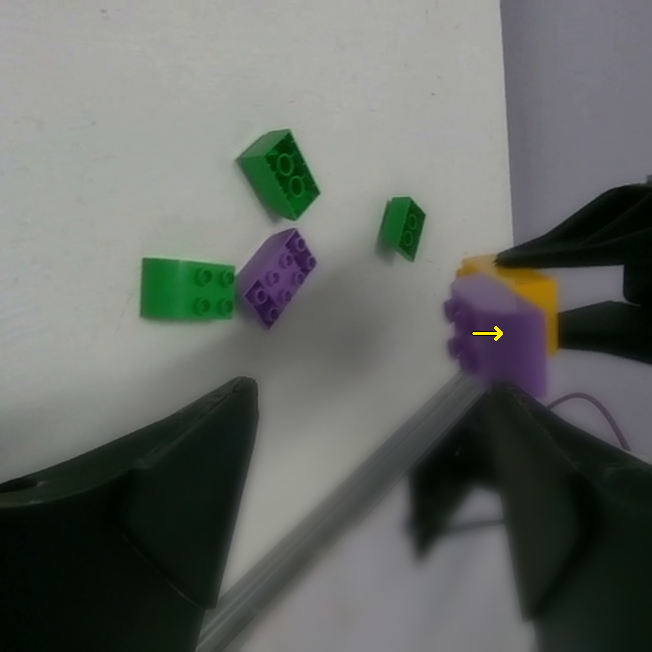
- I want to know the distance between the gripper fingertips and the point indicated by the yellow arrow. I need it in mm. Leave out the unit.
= 57
